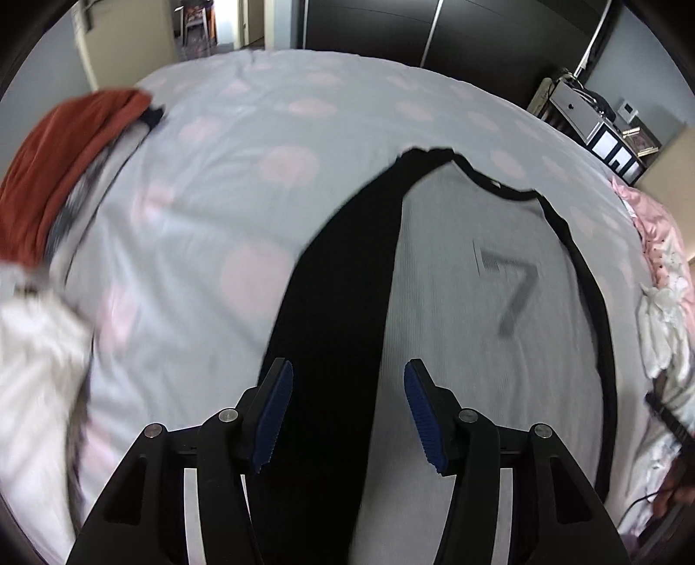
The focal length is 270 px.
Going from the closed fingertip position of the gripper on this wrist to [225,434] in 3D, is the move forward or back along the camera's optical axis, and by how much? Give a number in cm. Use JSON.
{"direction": "back", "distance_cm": 6.4}

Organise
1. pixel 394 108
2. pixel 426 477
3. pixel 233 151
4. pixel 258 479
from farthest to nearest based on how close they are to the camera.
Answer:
1. pixel 394 108
2. pixel 233 151
3. pixel 426 477
4. pixel 258 479

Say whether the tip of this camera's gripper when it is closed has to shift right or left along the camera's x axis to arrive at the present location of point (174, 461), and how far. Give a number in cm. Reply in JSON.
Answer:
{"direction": "left", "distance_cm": 5.2}

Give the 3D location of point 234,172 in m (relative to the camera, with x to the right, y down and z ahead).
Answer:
(-0.123, -0.137, 0.250)

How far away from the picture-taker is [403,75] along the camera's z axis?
1.371 feet

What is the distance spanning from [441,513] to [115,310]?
1.100 feet

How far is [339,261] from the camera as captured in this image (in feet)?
0.723

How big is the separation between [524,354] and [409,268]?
0.145 m

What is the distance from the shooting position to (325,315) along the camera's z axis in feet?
0.657

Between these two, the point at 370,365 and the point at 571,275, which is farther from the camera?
the point at 571,275

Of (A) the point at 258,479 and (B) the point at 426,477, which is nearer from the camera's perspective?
(A) the point at 258,479

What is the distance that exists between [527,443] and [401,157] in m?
0.318

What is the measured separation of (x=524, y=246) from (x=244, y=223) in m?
0.312

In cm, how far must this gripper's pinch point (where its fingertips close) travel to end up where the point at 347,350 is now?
6.3

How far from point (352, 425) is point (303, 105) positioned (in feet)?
1.314

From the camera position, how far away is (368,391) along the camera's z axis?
18.6 centimetres

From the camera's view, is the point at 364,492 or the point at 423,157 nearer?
the point at 364,492

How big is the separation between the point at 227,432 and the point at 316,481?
122 mm

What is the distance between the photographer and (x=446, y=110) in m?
0.375

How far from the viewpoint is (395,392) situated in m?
0.196

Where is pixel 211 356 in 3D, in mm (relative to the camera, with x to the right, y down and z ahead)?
(-104, 43, 184)

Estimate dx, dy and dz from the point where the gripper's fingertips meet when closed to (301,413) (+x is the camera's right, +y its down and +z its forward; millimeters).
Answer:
(-31, 41, 39)

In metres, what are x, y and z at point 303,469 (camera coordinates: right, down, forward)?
(-0.030, 0.114, 0.155)

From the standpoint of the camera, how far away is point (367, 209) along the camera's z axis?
25.0 cm

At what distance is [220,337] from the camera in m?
0.191

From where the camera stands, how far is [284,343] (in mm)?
188

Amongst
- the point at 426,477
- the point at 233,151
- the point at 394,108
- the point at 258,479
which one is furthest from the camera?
the point at 394,108
